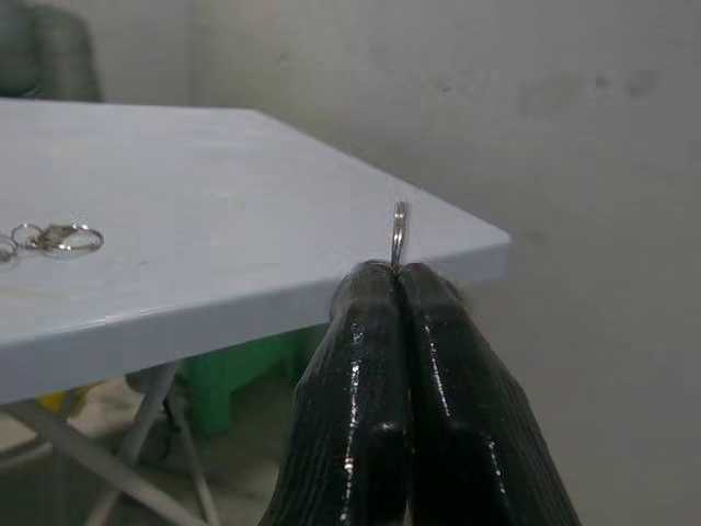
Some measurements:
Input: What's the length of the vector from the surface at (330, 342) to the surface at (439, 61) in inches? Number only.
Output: 31.3
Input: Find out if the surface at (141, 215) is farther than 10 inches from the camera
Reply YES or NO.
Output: YES
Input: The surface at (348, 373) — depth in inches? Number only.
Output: 2.4
